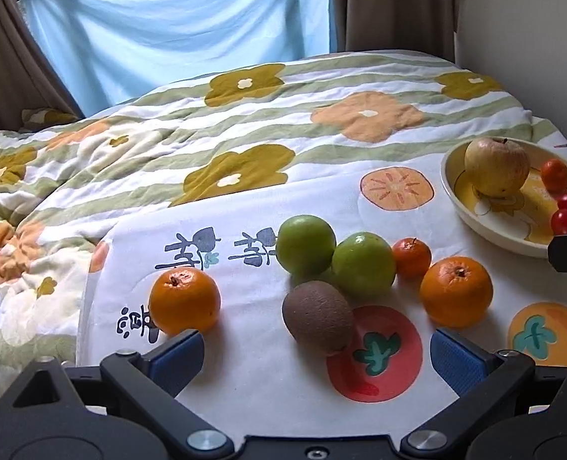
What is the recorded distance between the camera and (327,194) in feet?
1.37

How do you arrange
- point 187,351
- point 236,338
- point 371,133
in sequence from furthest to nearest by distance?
point 371,133
point 236,338
point 187,351

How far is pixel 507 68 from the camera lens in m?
1.08

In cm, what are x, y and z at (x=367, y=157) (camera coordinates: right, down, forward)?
(18.0, -15.8, 78.2)

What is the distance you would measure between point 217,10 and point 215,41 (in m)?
0.14

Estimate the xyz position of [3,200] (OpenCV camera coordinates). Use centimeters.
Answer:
(-79.4, -9.4, 83.4)

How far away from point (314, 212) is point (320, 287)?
0.432 feet

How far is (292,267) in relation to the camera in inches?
12.36

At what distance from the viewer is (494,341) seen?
252 millimetres

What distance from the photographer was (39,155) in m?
1.01

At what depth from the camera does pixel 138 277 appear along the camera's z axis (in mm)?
363

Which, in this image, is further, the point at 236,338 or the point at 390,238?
the point at 390,238

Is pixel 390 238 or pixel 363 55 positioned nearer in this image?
pixel 390 238

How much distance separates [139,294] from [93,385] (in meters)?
0.28

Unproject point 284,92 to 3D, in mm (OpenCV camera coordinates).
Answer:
(-2, -418, 1086)

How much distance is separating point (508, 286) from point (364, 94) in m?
0.85

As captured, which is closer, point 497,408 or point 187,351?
point 497,408

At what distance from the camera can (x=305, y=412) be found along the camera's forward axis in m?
0.24

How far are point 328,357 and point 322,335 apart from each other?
0.03 meters

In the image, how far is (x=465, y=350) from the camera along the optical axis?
0.11 meters

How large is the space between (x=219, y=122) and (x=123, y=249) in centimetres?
69.9

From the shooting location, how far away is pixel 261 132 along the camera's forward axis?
0.90 m

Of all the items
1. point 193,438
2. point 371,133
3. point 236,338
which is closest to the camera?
point 193,438
